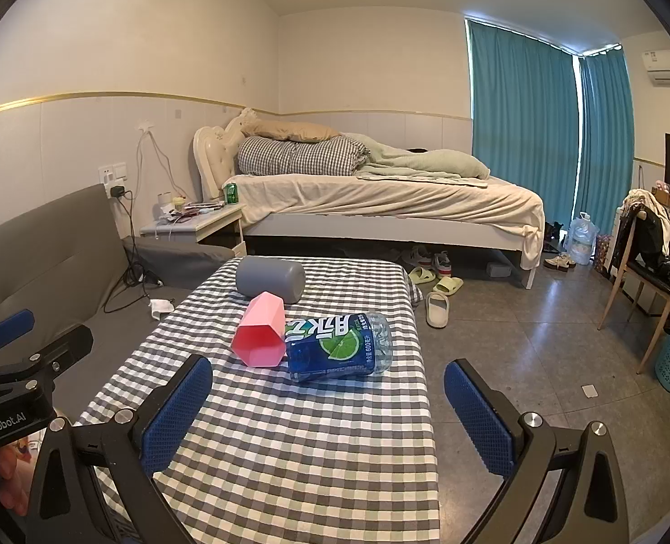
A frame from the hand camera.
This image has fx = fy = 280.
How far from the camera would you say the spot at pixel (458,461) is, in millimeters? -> 612 millimeters
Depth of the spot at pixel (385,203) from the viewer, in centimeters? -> 147.9 centimeters
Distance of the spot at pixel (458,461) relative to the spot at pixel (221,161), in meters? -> 1.975 meters
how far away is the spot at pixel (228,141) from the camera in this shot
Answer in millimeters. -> 1710 millimeters
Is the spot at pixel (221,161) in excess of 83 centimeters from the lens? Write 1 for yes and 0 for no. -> 1
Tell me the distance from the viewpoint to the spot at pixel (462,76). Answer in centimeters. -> 227.7 centimeters
